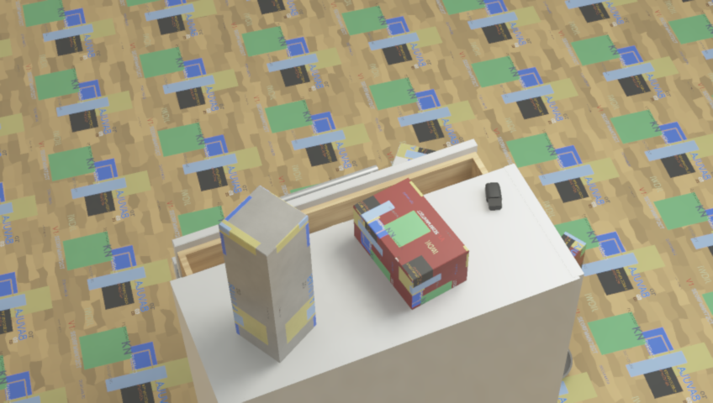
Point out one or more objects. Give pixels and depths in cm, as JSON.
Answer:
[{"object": "box", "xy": [410, 243], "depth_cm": 155.9}]

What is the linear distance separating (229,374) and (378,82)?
101.9 cm

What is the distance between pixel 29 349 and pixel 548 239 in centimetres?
90.7

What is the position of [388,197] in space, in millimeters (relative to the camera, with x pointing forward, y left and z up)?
(1601, -39, 5)

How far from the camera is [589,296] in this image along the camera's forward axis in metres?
2.145

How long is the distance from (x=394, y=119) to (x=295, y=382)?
0.943 meters

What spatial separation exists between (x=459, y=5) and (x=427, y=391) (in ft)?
3.573

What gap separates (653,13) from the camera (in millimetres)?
2535

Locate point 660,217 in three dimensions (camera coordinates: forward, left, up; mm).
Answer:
(2240, -512, -26)

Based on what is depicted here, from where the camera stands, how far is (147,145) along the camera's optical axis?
92.80 inches

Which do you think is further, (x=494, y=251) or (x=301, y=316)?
(x=494, y=251)

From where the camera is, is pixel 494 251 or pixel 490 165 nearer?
pixel 494 251

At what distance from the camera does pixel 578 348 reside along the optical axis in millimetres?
2086

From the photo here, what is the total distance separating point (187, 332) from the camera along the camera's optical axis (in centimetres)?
161.1

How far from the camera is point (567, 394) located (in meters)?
2.037

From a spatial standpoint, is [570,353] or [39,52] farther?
[39,52]

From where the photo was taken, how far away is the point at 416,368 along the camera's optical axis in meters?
1.609

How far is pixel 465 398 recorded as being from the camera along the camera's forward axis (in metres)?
1.724
